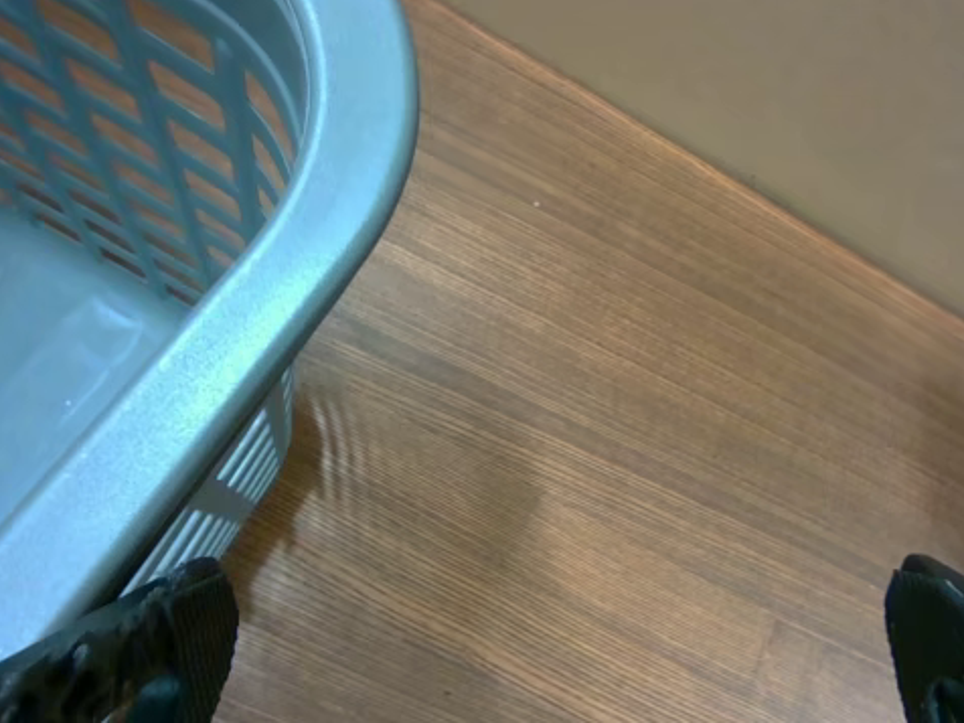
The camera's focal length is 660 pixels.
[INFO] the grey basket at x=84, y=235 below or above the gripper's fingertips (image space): above
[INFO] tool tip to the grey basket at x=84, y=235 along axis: 243 mm
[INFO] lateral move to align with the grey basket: left 237 mm
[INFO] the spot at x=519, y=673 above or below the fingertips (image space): below
